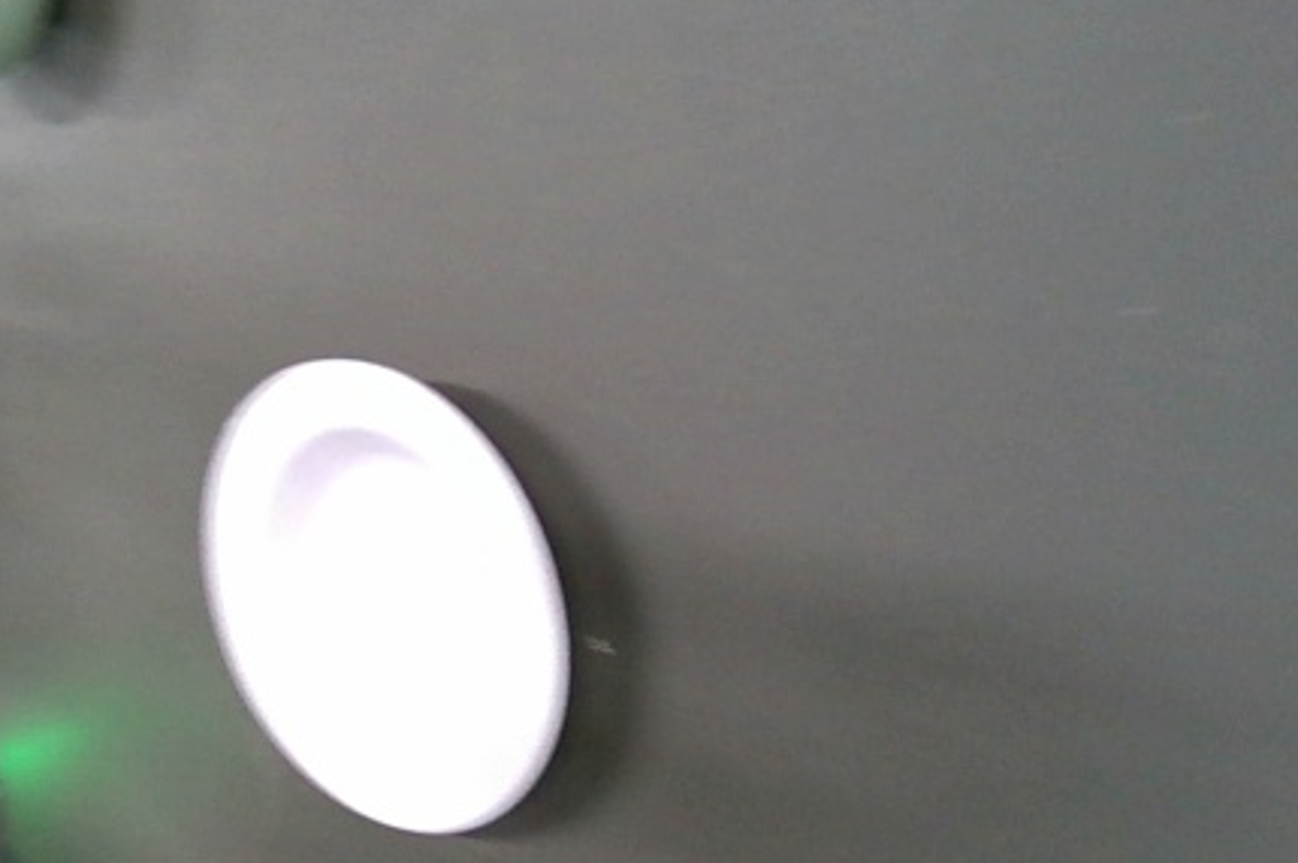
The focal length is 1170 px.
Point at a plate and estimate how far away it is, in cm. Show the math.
Location: (387, 605)
Edge pixels: (306, 362), (463, 832)
Size in the image = √((463 - 306)² + (832 - 362)²) = 496 px
True size ≈ 21.7 cm
Distance = focal length × true size / size in the image = 1170 × 21.7 / 496 = 51.2 cm
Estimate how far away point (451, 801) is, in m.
0.519
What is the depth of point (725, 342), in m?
0.418
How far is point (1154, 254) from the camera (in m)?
0.326
